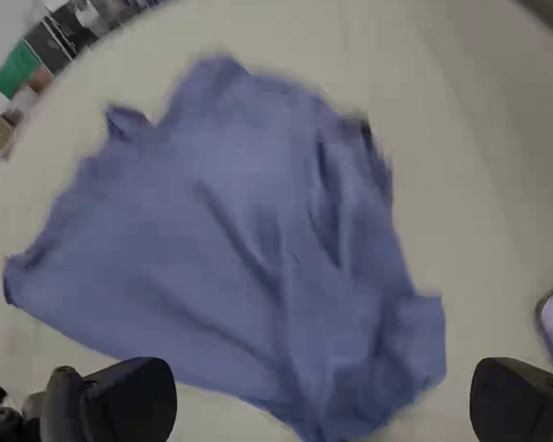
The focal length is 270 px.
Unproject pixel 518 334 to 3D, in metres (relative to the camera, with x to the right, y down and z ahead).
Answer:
(0.206, 0.099, 0.156)

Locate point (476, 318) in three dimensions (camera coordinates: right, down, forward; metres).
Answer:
(0.163, 0.081, 0.172)

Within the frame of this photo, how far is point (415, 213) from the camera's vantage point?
0.712ft

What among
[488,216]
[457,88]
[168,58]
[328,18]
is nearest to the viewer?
[488,216]

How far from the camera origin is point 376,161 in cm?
24.2

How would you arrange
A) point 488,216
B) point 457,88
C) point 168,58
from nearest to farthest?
point 488,216 → point 457,88 → point 168,58

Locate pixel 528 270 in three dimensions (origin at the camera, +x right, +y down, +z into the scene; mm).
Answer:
(223, 42, 168)

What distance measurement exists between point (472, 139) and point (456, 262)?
13.1cm

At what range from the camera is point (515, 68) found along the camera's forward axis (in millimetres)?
238

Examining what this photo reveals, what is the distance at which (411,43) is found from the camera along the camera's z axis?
0.996 ft

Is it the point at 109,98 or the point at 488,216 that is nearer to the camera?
the point at 488,216

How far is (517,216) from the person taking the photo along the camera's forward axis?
185 mm

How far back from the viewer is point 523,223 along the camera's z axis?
18.0 centimetres

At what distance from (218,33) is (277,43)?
0.196 meters

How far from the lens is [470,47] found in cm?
27.5

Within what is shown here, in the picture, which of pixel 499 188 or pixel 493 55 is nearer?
pixel 499 188

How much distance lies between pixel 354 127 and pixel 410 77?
0.116m

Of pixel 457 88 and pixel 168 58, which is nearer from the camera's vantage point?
pixel 457 88

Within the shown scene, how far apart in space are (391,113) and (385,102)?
0.018 metres

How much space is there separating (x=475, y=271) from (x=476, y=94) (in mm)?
212

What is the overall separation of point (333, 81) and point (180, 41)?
18.74 inches

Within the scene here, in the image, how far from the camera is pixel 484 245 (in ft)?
0.618

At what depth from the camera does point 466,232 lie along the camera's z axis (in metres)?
0.197
